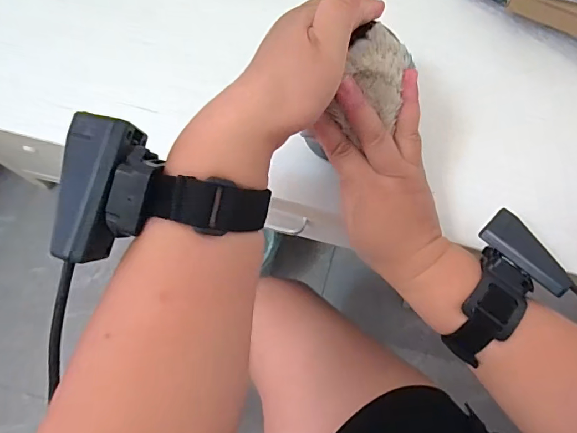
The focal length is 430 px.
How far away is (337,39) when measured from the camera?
215 millimetres

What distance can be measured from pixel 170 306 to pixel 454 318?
0.187m

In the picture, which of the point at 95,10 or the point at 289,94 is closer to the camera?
the point at 289,94

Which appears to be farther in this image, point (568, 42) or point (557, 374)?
point (568, 42)

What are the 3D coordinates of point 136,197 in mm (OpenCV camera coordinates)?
(-71, -10, 218)

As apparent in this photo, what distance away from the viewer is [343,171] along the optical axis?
296 millimetres

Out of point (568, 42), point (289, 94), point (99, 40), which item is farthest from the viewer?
point (99, 40)

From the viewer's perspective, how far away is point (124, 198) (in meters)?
0.218

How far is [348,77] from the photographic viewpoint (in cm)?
26.4

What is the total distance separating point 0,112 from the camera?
1.387 feet

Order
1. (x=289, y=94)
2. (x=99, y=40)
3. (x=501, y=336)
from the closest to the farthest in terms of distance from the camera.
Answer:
(x=289, y=94) → (x=501, y=336) → (x=99, y=40)

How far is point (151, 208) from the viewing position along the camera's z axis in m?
0.219

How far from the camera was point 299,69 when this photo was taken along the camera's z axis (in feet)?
0.703

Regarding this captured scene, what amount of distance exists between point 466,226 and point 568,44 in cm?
23.5

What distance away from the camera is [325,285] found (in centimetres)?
109.8

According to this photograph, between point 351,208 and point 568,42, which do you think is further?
point 568,42

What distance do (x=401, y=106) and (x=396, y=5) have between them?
0.686 ft

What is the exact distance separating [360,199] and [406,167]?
0.128ft

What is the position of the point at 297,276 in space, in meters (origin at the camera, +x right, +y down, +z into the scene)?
(0.029, 0.149, 1.120)

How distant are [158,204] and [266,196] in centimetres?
6.1

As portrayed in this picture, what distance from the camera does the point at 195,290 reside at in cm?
22.2

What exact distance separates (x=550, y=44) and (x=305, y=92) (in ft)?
1.125

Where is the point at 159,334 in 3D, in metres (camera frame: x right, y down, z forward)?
(-0.058, 0.054, 0.216)
